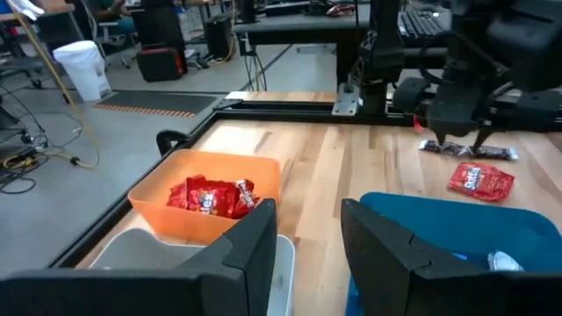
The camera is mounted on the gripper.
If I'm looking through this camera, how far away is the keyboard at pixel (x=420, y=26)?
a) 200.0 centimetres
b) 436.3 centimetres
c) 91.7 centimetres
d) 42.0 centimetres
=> c
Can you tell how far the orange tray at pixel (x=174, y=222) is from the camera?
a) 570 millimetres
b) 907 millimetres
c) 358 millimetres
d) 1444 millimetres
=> c
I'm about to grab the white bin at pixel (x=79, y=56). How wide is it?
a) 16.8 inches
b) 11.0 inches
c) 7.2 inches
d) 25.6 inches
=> a
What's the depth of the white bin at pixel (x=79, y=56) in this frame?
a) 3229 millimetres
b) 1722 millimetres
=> a
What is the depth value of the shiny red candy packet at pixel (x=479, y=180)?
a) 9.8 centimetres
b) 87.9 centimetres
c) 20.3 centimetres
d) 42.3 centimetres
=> d
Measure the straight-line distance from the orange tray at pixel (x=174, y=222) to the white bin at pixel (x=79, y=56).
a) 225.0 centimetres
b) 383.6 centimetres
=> b
